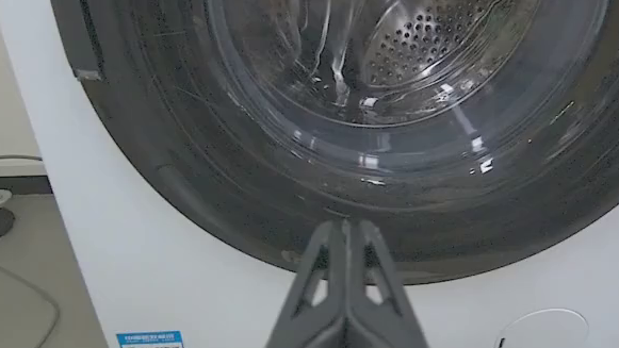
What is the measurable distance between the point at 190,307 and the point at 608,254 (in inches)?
17.87

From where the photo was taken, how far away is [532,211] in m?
0.448

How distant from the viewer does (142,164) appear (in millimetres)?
436

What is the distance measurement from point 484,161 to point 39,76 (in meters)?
0.372

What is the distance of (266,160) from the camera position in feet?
1.490

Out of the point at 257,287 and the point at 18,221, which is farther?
the point at 18,221

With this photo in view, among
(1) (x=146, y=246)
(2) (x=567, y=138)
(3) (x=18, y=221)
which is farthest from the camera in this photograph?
(3) (x=18, y=221)

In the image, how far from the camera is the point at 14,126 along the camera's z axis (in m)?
1.052

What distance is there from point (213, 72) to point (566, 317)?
47.7 centimetres

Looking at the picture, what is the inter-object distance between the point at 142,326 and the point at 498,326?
0.401 meters

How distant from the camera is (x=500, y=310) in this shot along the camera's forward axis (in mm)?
572

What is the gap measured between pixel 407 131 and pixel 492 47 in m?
0.107

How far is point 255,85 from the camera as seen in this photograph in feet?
1.508

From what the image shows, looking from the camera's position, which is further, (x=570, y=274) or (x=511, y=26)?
(x=570, y=274)

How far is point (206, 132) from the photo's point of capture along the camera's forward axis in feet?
1.419

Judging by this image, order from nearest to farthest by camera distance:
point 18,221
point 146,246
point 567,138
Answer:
point 567,138, point 146,246, point 18,221

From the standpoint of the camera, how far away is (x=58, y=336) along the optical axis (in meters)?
0.777

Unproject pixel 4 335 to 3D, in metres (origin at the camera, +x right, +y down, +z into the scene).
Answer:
(-0.449, 0.240, 0.786)

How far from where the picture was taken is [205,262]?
52.6 centimetres

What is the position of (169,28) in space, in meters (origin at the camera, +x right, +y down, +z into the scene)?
(-0.103, -0.107, 0.403)

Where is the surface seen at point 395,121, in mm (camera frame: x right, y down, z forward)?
(81, -48, 493)

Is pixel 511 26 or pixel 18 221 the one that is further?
pixel 18 221

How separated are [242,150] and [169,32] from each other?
107mm
